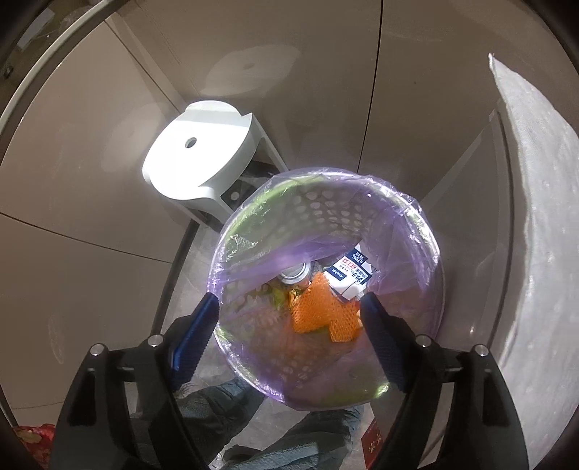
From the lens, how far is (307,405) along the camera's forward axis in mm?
183

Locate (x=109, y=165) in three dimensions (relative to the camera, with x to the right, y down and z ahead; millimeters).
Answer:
(-436, -176, 388)

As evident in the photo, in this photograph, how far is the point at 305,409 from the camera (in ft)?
0.595

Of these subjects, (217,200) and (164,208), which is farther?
(164,208)

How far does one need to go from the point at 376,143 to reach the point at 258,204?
1.119 ft

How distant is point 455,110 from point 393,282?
296mm

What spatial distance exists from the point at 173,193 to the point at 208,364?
69.2cm

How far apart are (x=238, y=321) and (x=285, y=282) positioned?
0.377ft

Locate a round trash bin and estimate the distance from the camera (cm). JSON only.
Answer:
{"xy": [232, 235], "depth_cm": 25.4}

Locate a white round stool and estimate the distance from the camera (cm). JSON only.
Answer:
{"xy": [199, 156], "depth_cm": 43.6}

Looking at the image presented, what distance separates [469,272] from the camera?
0.140 meters

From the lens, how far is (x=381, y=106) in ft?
1.074

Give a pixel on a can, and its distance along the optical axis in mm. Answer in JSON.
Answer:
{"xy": [295, 275], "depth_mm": 352}

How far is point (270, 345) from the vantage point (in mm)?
273

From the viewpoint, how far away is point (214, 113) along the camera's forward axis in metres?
0.462

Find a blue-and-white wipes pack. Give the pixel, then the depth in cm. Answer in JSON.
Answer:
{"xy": [349, 277], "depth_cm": 36.7}

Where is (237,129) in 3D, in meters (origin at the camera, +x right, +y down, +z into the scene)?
(-0.111, -0.234, 0.434)

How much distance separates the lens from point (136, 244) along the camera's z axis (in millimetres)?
565

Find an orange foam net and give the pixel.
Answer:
(318, 311)

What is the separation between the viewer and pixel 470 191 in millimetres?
180

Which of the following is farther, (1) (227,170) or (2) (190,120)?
(2) (190,120)
